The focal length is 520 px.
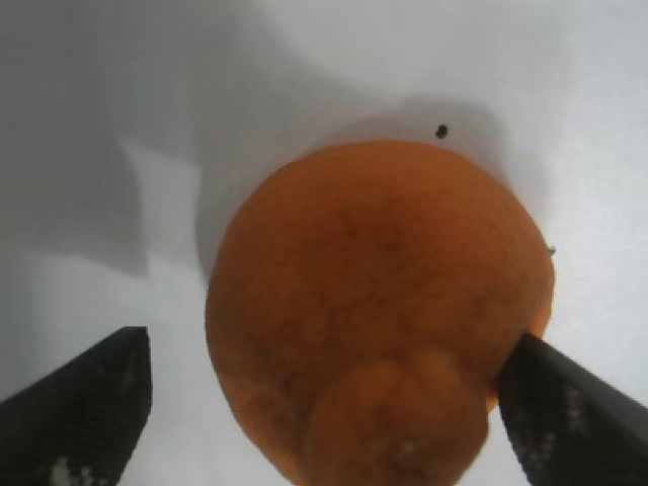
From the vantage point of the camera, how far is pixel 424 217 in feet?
0.39

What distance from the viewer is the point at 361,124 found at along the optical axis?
14.1 cm

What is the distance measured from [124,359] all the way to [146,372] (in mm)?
13

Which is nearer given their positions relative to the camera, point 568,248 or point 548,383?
point 548,383

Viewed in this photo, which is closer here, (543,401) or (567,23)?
(543,401)

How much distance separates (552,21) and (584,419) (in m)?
0.09

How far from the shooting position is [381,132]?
14.1 cm

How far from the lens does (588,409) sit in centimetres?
8.8

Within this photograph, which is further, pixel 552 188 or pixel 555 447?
pixel 552 188

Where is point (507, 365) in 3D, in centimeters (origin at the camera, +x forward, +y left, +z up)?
(11.6, -4.0, -3.0)

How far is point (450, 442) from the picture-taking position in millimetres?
99

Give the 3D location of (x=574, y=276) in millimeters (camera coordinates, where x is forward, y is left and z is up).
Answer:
(155, -73, -13)

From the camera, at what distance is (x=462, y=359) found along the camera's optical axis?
4.24 inches

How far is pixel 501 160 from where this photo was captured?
5.67 inches

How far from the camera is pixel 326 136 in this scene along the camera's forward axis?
0.14 metres

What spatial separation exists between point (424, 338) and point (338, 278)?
22 mm

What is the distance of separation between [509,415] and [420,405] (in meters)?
0.03

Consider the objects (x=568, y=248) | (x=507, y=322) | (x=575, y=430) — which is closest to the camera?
(x=575, y=430)

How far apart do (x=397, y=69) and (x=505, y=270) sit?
0.190 feet

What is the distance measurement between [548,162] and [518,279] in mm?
41

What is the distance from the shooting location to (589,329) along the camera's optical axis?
161 mm

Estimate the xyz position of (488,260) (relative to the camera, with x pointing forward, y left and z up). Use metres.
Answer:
(0.117, -0.036, -0.007)

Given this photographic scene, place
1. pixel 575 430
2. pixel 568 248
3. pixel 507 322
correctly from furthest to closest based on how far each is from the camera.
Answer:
pixel 568 248, pixel 507 322, pixel 575 430
